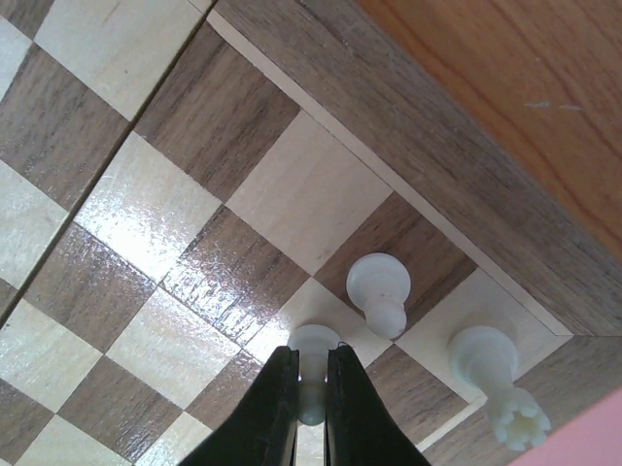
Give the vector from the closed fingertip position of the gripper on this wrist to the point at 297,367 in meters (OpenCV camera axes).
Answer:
(-0.004, -0.004, -0.012)

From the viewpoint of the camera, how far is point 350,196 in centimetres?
9.3

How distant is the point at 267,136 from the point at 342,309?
0.049 meters

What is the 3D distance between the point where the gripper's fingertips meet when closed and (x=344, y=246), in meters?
0.031

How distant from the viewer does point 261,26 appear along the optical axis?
8.4 centimetres

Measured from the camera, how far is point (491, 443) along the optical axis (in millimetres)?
112

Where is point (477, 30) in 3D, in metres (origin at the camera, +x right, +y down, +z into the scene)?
(0.045, -0.055, 0.103)

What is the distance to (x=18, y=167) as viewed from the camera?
0.098 metres

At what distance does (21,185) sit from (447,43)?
12.1cm

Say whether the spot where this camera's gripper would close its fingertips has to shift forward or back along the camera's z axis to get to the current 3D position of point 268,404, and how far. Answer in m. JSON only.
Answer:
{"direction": "back", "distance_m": 0.034}

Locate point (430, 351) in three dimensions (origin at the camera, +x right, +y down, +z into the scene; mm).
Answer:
(33, 33, 104)

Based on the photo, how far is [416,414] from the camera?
0.111 meters

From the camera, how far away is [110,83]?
0.090 metres

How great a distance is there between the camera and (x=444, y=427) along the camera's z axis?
112 millimetres

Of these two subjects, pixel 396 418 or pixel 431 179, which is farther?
pixel 396 418

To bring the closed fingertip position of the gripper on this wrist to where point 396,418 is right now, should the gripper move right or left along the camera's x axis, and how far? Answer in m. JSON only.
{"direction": "right", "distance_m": 0.024}

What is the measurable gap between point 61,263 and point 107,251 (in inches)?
0.58

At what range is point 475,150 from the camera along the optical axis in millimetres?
88

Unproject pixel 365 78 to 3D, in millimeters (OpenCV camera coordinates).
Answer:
(12, -35, 85)

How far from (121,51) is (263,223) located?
5.2cm

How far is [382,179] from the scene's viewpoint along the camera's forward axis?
0.092 m

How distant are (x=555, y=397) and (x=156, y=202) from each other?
121 millimetres

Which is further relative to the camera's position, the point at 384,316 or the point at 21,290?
the point at 21,290

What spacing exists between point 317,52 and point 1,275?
0.106m
